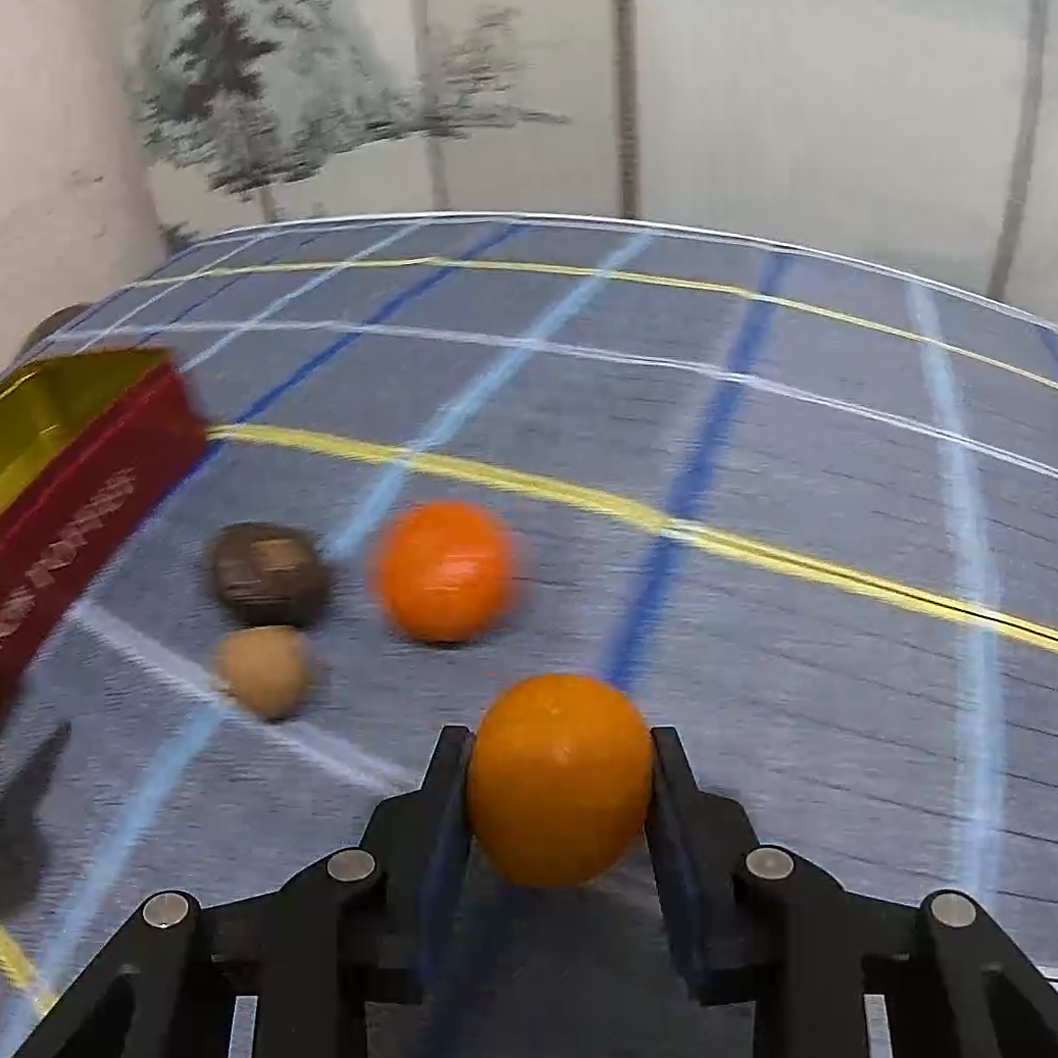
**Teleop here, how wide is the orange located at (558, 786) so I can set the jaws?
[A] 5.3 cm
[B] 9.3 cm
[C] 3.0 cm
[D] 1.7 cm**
[C] 3.0 cm

